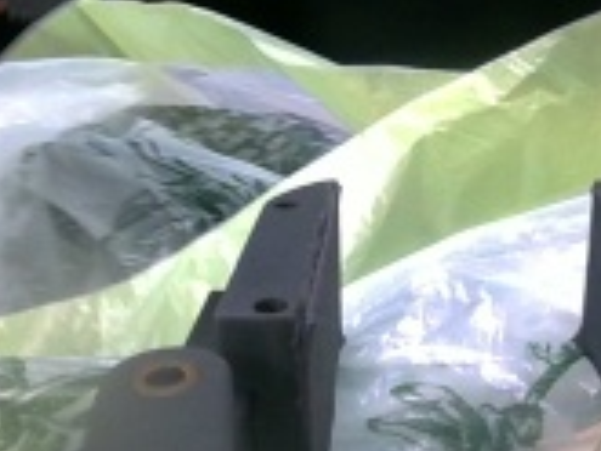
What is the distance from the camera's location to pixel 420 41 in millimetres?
1531

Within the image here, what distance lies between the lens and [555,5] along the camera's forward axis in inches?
62.85

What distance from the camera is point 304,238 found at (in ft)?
0.298

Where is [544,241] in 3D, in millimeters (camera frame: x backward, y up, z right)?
(-142, -3, 45)

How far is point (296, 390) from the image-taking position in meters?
0.077

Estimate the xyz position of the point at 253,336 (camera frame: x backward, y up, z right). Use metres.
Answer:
(-0.076, -0.010, -0.004)

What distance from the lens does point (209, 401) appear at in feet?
0.219

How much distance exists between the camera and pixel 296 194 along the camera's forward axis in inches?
4.20

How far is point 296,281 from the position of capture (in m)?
0.081

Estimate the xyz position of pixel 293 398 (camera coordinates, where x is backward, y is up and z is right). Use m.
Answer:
(-0.077, -0.016, 0.000)

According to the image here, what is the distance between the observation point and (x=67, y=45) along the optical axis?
24.1cm

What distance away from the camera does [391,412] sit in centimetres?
11.1
